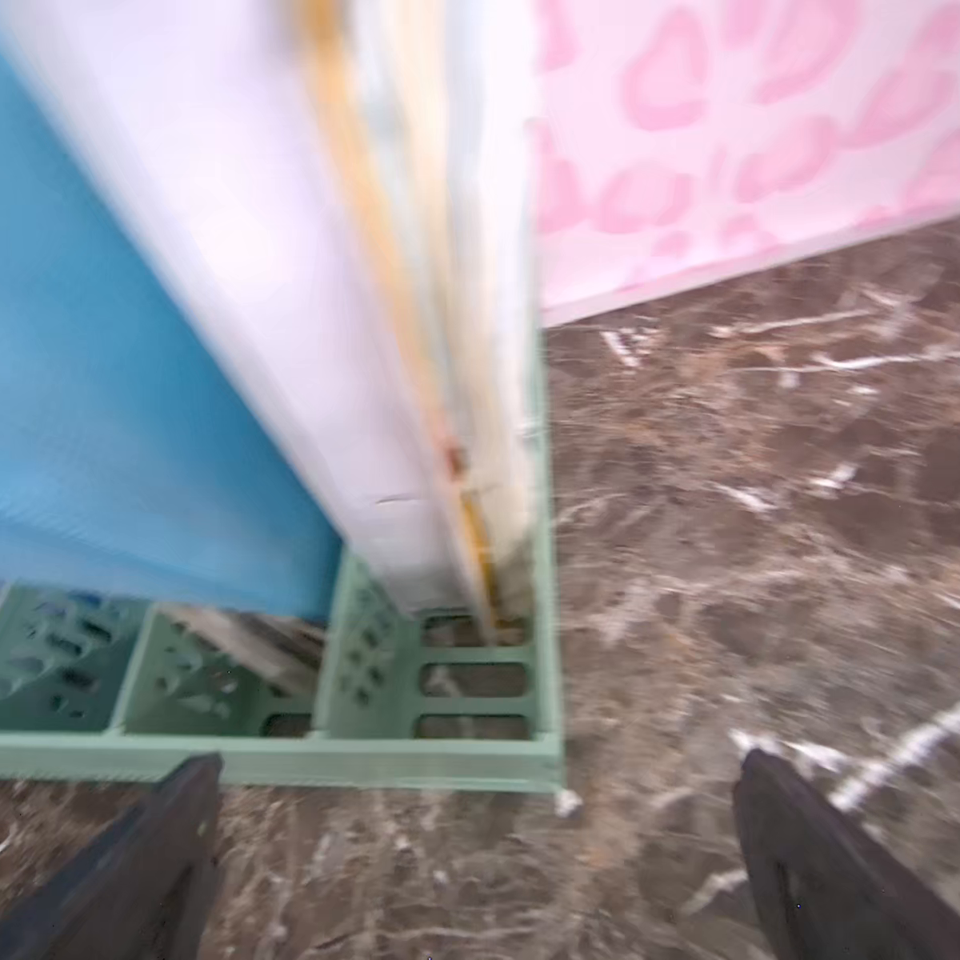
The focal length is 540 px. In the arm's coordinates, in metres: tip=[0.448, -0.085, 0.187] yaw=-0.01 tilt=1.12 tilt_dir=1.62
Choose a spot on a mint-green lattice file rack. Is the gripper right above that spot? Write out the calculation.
Mint-green lattice file rack: pixel (310, 757)
Spot straight below the gripper: (526, 863)
Error right in the image ≈ -0.073 m
Error up in the image ≈ 0.026 m
Image right, in the arm's axes = (cos(yaw), sin(yaw)) = (cos(-0.01), sin(-0.01)) = (1.000, -0.010)
Image up, in the arm's axes = (-sin(yaw), cos(yaw)) = (0.010, 1.000)
Move = error right × image right + error up × image up = -0.073 × (1.000, -0.010) + 0.026 × (0.010, 1.000) = (-0.073, 0.027) m
New position = tip + move = (0.448, -0.085) + (-0.073, 0.027) = (0.375, -0.058) m
Distance to move = √((-0.073)² + 0.027²) = 0.078 m
Lined up (within 0.02 m)? 0.078 ≥ 0.02, so no
